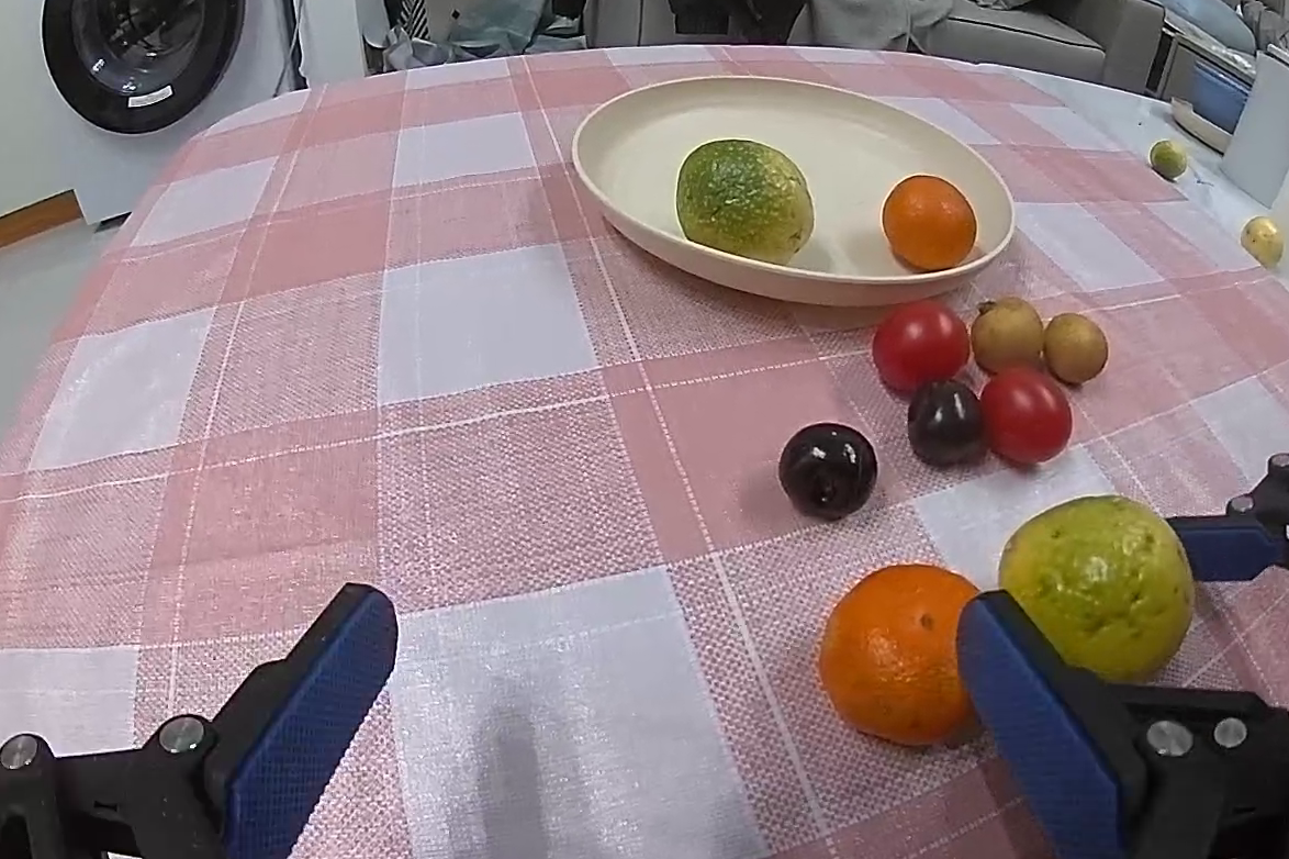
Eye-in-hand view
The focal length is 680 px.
The green fruit seen at column 739, row 194 stays where it is. Does the green-yellow fruit seen at column 1099, row 571 need to be moved left or right to reach it? Answer in JSON.
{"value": "left"}
Which way along the image's horizontal axis does the orange seen at column 886, row 660 need to go to meet the green-yellow fruit seen at column 1099, row 571? Reply with left or right. Answer in JSON.
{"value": "right"}
On screen, must the orange seen at column 886, row 660 move down or up to reach the green fruit seen at column 739, row 194? Answer in JSON.
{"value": "up"}
In the image, does the orange seen at column 886, row 660 appear up or down from the cream plate seen at column 855, row 145? Answer in JSON.
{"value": "down"}
Compared with the green fruit seen at column 739, row 194, is the orange seen at column 886, row 660 closer to the camera or farther from it? Answer in JSON.
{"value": "closer"}
From the camera's viewpoint, does the orange seen at column 886, row 660 sit closer or farther than the cream plate seen at column 855, row 145? Answer in JSON.
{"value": "closer"}
Is the green fruit seen at column 739, row 194 narrow enough to fit in the gripper, which opens to 7.6 centimeters? Answer in JSON.
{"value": true}
